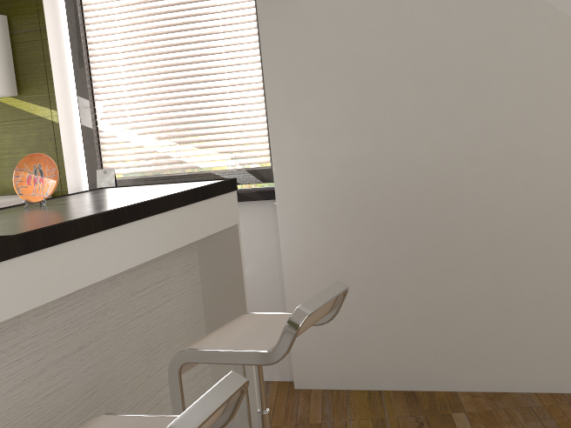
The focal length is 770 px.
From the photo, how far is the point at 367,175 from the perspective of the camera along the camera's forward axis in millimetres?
3651

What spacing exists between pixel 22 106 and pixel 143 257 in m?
2.18

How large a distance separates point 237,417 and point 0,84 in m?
2.19

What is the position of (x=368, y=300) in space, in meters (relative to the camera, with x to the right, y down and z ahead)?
(0.40, 0.42, 3.74)

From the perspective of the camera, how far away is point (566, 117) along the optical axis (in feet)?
11.0

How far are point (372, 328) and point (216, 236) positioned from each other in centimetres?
95

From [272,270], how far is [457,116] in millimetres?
1237

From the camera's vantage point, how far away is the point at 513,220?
3.47 meters

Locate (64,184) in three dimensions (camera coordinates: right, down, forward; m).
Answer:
(-1.22, -0.16, 4.30)

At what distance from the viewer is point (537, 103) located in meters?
3.37

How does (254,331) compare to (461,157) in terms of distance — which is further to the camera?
(461,157)

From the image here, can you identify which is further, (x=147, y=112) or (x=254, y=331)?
(x=147, y=112)

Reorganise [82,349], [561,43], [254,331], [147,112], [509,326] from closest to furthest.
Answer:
[254,331], [82,349], [561,43], [509,326], [147,112]

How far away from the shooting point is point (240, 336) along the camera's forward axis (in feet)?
7.43

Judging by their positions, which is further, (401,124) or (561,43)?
(401,124)

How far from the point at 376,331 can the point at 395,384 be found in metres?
0.28

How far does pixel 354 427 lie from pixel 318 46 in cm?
175

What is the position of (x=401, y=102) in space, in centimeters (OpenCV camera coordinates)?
(54, -52, 355)

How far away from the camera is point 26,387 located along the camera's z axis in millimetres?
2257

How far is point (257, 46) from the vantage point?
4052mm

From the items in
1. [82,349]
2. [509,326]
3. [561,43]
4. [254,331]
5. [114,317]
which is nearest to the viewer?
[254,331]

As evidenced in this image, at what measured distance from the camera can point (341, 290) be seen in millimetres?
2295

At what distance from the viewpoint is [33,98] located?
4.29 m
